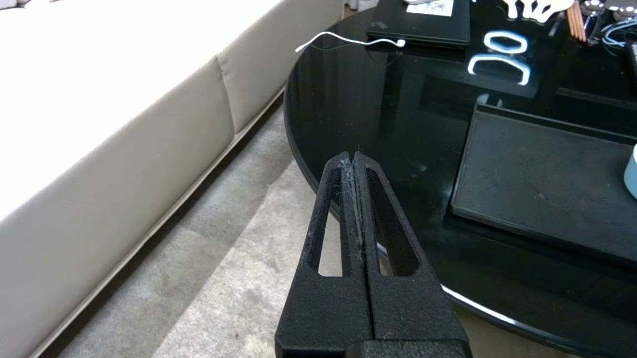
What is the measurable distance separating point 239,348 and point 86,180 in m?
0.45

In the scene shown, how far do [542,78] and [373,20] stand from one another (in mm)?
375

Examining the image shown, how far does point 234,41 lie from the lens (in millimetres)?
913

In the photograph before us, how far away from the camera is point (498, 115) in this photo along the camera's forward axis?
23.38 inches

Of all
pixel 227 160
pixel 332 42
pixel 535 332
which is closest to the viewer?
pixel 535 332

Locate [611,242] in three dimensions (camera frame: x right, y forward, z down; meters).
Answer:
(0.341, 0.415, 0.075)

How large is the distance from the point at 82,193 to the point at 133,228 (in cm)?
16.2

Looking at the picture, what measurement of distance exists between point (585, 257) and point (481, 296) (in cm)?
14.3

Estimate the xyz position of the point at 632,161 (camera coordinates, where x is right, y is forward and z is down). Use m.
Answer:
(0.398, 0.455, -0.023)

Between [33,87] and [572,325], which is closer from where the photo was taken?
[572,325]

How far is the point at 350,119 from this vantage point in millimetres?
602

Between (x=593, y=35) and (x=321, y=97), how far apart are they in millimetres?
645

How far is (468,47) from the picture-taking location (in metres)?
0.78

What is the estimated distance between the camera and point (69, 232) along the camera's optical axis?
2.023ft

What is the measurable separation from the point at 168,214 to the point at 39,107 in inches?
13.02

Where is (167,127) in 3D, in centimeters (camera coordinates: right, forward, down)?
(-32.5, 77.4, -10.9)

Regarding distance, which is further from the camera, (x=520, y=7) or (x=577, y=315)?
(x=520, y=7)

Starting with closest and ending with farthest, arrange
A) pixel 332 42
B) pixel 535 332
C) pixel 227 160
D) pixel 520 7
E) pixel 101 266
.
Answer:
pixel 535 332, pixel 101 266, pixel 332 42, pixel 520 7, pixel 227 160

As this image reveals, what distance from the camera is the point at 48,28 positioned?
3.124ft

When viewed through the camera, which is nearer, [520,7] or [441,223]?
[441,223]

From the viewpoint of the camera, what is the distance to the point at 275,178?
1132mm

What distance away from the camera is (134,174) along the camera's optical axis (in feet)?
2.37

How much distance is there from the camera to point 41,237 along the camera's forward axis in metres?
0.57
